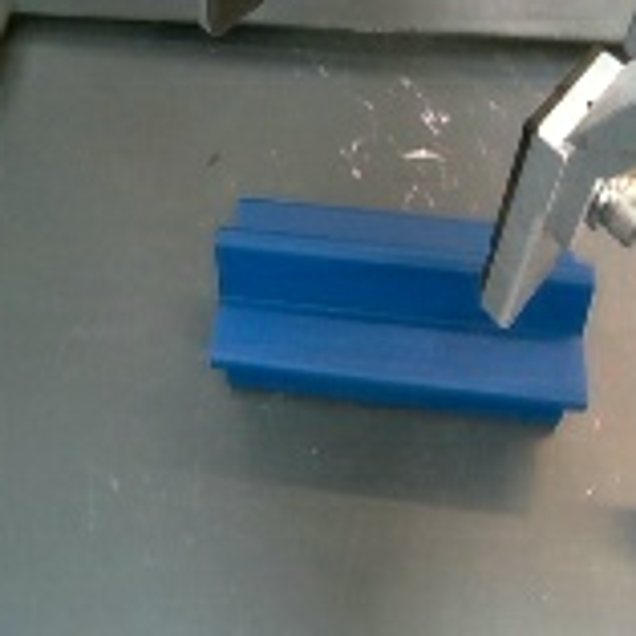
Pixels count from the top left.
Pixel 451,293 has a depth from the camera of 17.0 cm.
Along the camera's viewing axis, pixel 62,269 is 21.8 cm out.
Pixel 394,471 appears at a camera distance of 18.7 cm.
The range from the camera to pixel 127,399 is 19.8 cm.
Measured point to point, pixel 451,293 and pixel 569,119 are 6.5 cm apart.
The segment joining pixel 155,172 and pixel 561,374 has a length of 15.1 cm.
